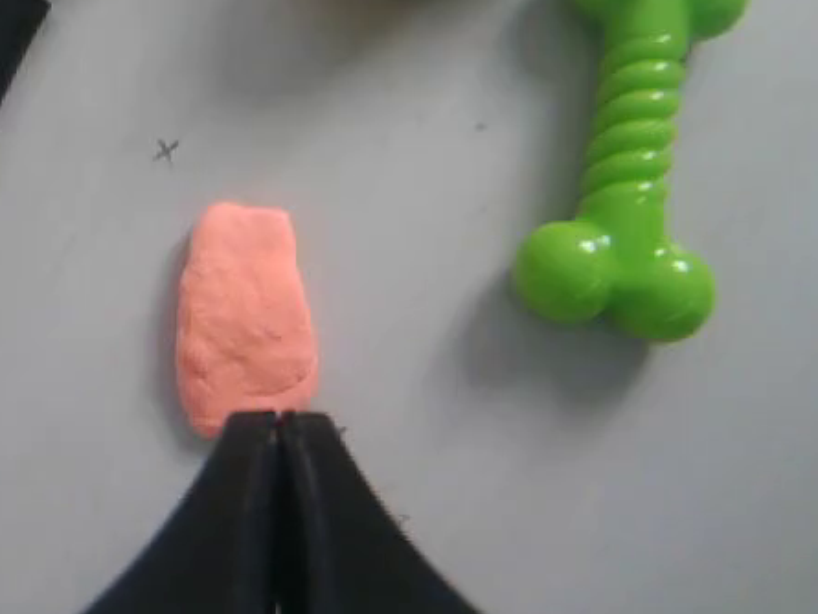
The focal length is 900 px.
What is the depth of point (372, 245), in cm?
29.3
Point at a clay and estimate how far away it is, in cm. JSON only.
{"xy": [247, 344], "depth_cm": 27.2}
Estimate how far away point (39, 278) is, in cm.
28.3
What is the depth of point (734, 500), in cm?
28.7
